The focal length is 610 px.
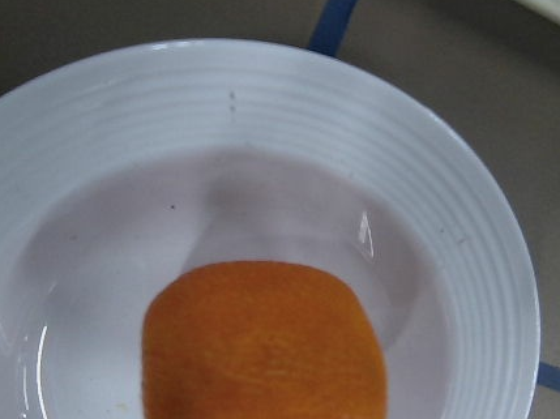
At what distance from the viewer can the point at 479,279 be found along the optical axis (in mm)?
200

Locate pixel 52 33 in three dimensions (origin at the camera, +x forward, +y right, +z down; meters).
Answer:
(0.184, -0.068, -0.053)

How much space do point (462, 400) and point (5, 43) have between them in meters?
0.191

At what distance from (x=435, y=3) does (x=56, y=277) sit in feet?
0.498

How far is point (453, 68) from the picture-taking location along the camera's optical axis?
213mm

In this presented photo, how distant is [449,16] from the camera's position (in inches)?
8.21

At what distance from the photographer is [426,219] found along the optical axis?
19.3cm

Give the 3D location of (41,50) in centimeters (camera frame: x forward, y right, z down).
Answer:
(18.4, -7.2, -4.8)

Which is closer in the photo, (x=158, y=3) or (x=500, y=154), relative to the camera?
(x=158, y=3)

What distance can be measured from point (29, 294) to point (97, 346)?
32 millimetres

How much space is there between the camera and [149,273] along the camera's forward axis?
19.8 centimetres

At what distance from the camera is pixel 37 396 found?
195 mm

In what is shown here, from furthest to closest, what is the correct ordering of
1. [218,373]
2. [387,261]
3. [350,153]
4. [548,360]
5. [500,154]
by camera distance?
[548,360], [500,154], [387,261], [350,153], [218,373]

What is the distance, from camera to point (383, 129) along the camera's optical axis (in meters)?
0.181

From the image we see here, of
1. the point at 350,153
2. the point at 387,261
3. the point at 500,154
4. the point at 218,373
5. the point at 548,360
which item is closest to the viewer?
the point at 218,373

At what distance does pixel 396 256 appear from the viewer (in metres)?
0.202

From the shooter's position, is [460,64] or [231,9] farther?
[460,64]

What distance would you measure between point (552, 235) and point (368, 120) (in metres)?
0.107

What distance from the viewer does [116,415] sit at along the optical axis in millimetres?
211

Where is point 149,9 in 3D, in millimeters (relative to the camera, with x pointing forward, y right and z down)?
(188, -40, -61)

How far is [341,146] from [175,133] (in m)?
0.049

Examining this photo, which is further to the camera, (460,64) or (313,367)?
(460,64)

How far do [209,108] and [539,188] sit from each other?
0.446 ft
